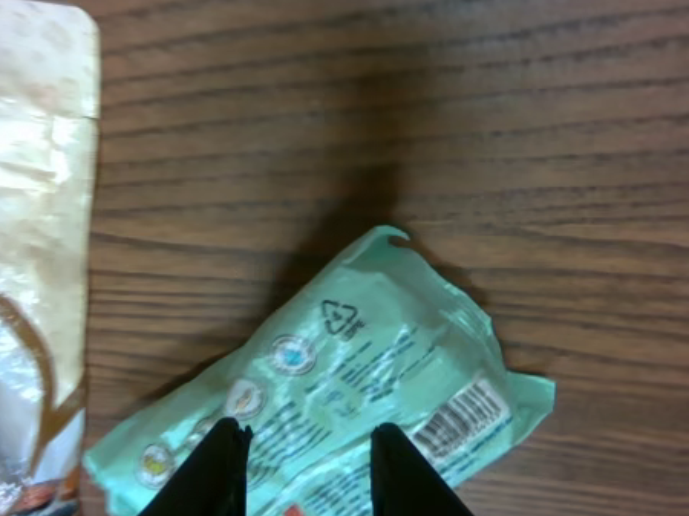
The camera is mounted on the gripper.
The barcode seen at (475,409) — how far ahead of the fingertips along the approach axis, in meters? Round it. 0.03 m
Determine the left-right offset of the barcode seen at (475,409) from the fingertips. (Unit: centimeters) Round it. right by 4 cm
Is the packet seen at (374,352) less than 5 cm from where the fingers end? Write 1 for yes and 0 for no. 1
